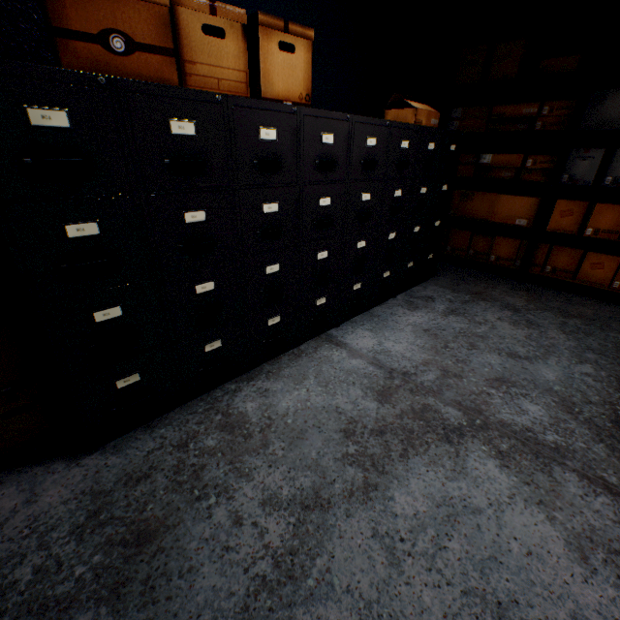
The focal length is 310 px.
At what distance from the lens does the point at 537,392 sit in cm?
170

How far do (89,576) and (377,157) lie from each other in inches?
91.8

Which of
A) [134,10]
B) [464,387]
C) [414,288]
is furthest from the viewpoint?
[414,288]

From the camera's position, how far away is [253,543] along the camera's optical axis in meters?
1.01

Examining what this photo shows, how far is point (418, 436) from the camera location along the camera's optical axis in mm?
1416

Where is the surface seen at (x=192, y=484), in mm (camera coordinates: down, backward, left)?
(669, -1186, 450)

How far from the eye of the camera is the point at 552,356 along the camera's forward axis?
2014 millimetres

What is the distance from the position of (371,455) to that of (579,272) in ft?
9.68

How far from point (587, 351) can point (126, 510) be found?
274 cm

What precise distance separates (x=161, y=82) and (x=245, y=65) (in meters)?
0.40

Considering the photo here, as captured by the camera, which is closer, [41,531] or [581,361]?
[41,531]

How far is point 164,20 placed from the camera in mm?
1059

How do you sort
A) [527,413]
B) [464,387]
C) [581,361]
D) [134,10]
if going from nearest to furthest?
[134,10] → [527,413] → [464,387] → [581,361]

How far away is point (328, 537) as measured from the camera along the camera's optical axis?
3.39 feet

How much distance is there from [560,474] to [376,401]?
0.78 metres

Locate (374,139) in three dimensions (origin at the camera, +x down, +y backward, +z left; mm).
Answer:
(-1048, -1899, -395)

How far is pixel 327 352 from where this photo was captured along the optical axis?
2.00 metres

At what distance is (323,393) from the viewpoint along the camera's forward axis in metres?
1.65

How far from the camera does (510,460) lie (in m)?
1.31

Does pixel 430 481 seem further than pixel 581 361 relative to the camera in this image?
No

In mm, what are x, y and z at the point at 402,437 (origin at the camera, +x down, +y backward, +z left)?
(579, -1409, -421)

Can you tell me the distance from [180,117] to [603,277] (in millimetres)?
3577
